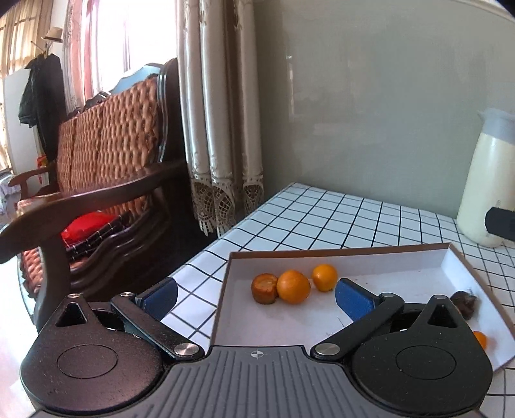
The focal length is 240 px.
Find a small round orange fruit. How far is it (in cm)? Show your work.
Pixel: (294, 286)
Endpoints: (286, 301), (300, 272)
Apparent size = √((300 − 286)² + (301 − 272)²) = 32 px
Actual size ≈ 3.6 cm
Distance = focal length × actual size ÷ apparent size = 240 × 3.6 ÷ 32 = 27.0 cm
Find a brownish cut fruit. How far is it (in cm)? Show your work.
Pixel: (263, 286)
Endpoints: (264, 273), (264, 304)
Apparent size = 304 − 273 = 31 px
Actual size ≈ 3.5 cm
Distance = focal length × actual size ÷ apparent size = 240 × 3.5 ÷ 31 = 27.1 cm
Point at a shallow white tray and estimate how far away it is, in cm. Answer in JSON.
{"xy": [414, 272], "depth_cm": 28.8}
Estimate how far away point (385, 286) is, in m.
0.273
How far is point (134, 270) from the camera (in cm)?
59.4
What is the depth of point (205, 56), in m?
0.447
